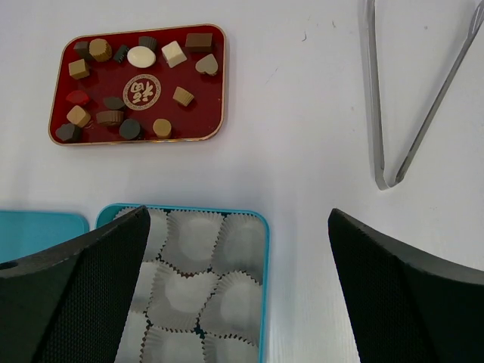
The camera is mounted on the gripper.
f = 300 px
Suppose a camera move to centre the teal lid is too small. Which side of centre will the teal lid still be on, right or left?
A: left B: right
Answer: A
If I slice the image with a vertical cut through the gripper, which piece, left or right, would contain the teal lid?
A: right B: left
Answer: B
